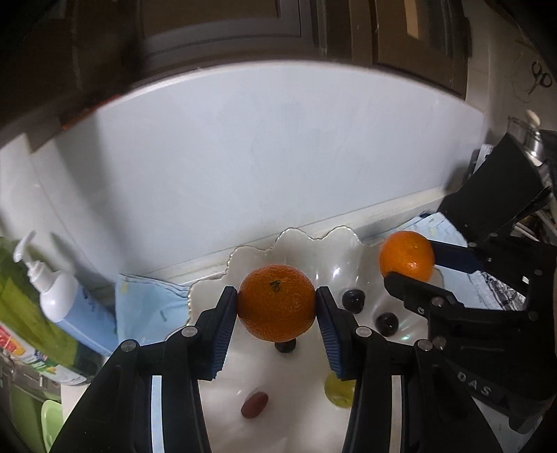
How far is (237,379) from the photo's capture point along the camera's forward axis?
17.6 cm

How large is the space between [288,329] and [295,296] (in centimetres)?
1.7

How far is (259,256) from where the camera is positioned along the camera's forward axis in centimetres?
23.5

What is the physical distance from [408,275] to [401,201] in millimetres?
238

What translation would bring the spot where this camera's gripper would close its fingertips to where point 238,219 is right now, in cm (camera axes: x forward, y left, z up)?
(9.4, 4.0, 5.3)

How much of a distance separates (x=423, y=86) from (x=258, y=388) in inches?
16.58

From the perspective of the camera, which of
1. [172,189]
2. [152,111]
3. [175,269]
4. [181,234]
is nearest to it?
[152,111]

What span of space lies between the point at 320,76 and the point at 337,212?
0.567 ft

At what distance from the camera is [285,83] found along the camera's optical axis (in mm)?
147

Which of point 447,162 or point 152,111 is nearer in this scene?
point 152,111

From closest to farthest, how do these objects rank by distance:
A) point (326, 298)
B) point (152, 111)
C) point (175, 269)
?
1. point (326, 298)
2. point (152, 111)
3. point (175, 269)

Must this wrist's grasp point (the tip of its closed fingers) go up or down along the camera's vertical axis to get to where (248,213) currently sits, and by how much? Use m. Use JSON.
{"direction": "up", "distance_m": 0.059}

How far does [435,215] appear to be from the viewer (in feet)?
0.97

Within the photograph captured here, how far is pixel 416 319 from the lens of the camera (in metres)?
0.19

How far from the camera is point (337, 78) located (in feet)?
0.51

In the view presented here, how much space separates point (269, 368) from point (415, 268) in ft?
0.54

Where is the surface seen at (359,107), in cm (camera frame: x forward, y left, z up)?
(18.2, -8.7, 13.6)

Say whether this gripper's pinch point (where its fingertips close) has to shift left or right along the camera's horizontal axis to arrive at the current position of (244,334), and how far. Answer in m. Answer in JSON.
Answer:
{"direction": "left", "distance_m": 0.034}

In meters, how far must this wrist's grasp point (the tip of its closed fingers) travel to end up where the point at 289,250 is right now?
0.12

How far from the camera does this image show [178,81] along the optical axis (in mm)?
118

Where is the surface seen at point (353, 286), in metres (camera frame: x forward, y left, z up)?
(0.237, -0.092, -0.058)

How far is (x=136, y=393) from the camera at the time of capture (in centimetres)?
4.2

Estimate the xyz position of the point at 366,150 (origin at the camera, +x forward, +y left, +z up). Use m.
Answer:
(0.223, -0.108, 0.103)

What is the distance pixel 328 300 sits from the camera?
0.10 metres

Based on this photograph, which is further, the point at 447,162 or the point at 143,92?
the point at 447,162

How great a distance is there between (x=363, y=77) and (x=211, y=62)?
0.548 ft

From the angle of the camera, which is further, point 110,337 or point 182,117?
point 110,337
